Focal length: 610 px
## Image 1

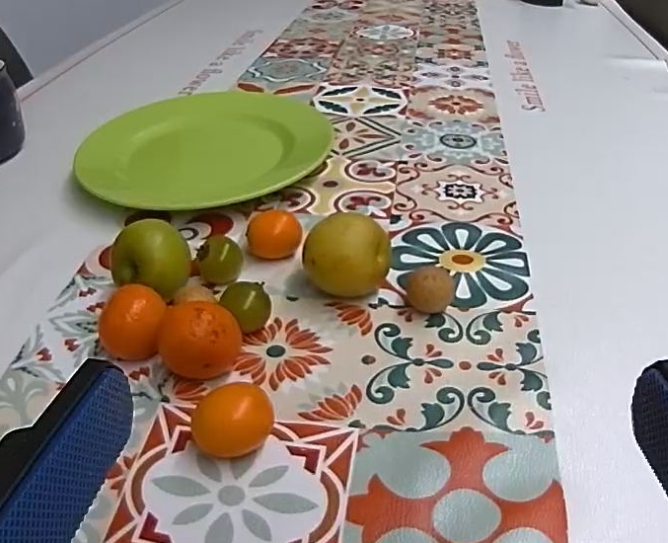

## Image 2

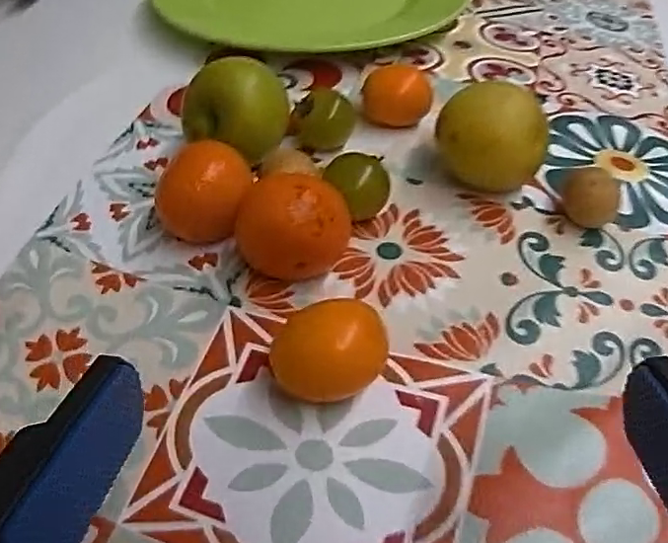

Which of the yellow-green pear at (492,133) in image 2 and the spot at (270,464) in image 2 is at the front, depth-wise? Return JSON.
{"value": "spot at (270,464) in image 2"}
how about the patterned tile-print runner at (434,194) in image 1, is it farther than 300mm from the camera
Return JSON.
{"value": true}
